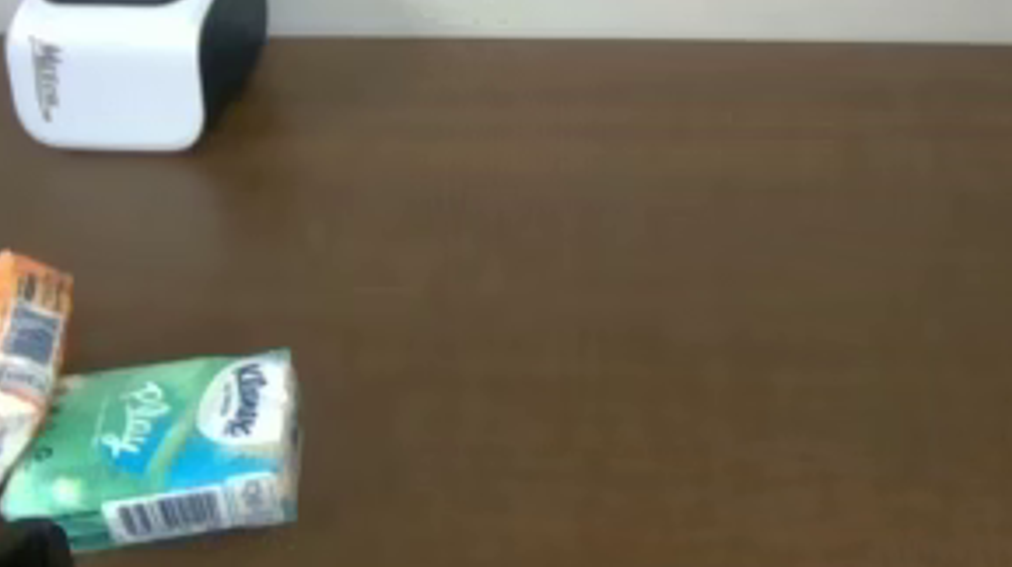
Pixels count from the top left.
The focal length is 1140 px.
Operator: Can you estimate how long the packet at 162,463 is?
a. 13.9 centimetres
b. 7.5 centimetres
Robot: b. 7.5 centimetres
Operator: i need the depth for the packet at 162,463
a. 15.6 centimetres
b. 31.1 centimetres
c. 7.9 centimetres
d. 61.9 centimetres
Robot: b. 31.1 centimetres
